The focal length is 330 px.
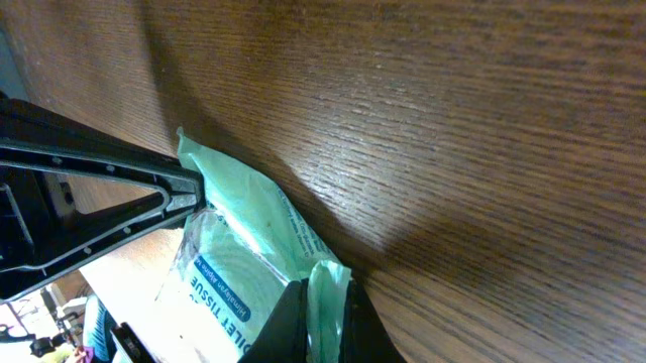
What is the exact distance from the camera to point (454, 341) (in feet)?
0.30

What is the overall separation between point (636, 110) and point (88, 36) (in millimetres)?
256

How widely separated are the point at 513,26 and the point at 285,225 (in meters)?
0.08

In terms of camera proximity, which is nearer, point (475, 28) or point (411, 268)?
point (475, 28)

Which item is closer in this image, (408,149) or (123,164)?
(408,149)

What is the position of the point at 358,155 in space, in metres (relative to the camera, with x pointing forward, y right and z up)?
(0.092, 0.011, 0.007)

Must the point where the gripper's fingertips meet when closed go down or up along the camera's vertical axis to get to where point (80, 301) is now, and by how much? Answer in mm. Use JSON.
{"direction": "down", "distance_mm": 667}

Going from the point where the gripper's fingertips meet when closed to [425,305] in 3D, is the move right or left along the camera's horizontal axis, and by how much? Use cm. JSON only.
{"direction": "right", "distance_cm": 3.0}

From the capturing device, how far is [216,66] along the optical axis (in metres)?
0.12

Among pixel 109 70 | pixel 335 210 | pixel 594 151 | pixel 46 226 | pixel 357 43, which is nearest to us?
pixel 594 151

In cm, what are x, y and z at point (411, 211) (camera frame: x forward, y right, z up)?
(8.6, 2.4, -0.8)

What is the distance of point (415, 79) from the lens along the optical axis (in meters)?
0.07

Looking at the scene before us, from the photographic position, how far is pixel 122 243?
0.419ft

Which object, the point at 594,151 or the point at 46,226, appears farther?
the point at 46,226

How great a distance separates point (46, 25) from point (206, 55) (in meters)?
0.22

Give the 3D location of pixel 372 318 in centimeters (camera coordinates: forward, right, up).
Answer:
(7.1, 1.1, -3.0)

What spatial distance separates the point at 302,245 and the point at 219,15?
0.08m

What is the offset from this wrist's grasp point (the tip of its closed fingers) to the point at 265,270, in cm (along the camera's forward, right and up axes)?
(1.5, -1.8, 0.5)

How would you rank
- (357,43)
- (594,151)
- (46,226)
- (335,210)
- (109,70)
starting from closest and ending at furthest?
(594,151), (357,43), (335,210), (46,226), (109,70)

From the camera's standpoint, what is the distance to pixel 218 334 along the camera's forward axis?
11.1 cm

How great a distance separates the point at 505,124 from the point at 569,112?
0.01m

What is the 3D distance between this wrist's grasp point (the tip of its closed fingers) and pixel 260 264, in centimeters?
2.6

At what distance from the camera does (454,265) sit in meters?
0.08

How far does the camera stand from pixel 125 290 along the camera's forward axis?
394 mm

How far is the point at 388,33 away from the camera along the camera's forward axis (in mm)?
74

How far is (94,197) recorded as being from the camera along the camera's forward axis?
0.34 m

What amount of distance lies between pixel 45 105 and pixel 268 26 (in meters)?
0.38
